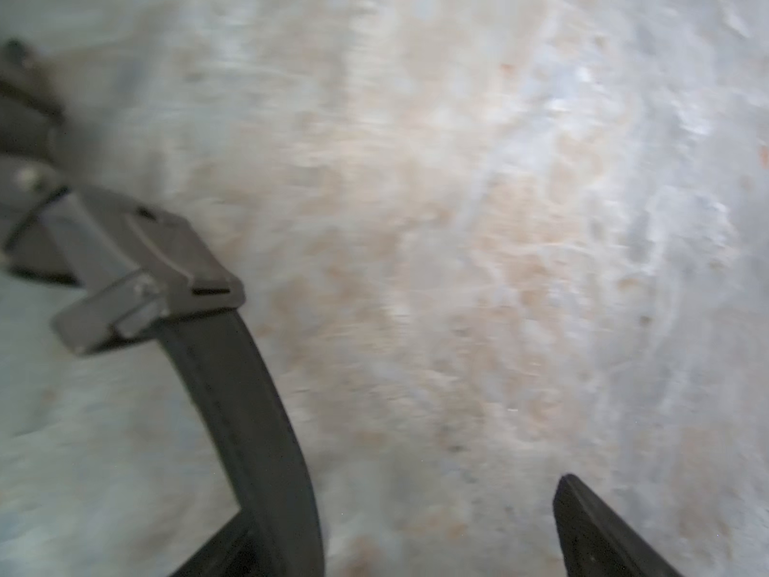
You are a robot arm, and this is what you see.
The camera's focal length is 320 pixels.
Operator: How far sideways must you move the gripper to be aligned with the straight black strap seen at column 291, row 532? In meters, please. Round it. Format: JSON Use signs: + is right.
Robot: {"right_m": -0.03}
